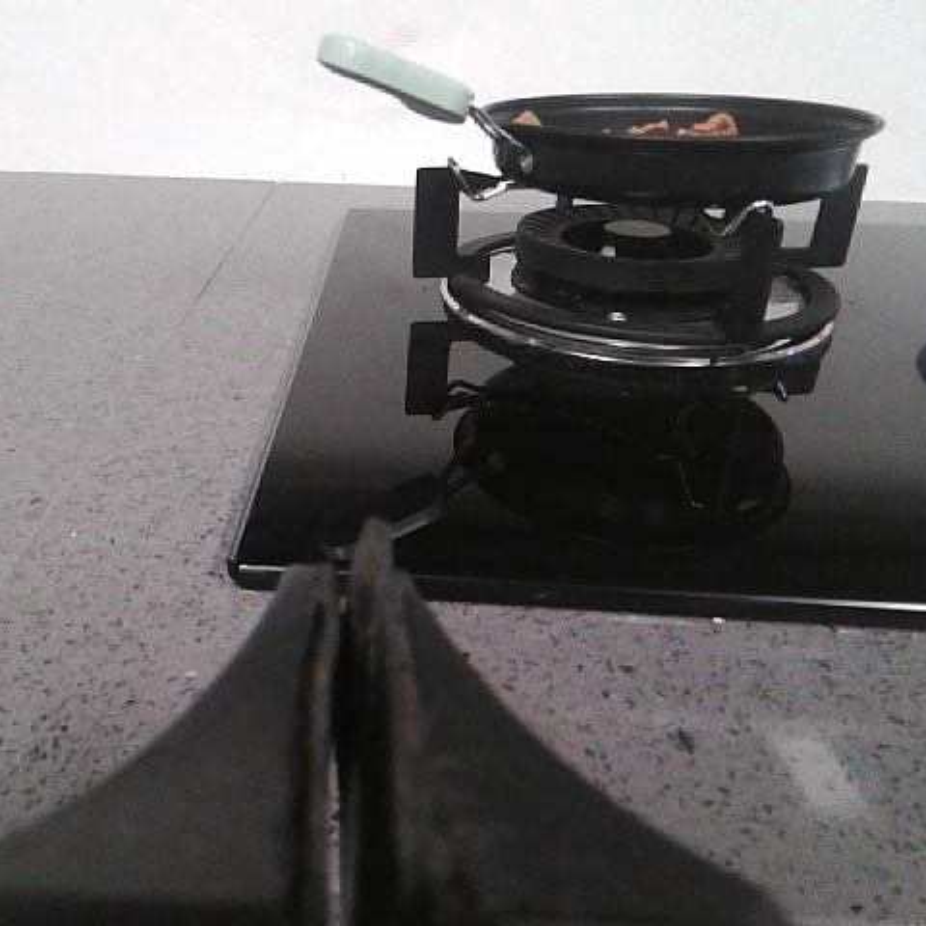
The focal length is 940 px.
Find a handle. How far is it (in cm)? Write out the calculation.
Location: (435, 95)
Opposite edges: (319, 45), (467, 109)
Apparent span = √((467 − 319)² + (109 − 45)²) = 161 px
Actual span ≈ 6.2 cm
Depth = focal length × actual span / apparent span = 940 × 6.2 / 161 = 36.2 cm
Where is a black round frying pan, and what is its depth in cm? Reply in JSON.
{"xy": [789, 153], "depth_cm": 34.1}
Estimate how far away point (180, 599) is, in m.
0.24
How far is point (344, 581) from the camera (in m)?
0.25
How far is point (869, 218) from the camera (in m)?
0.64
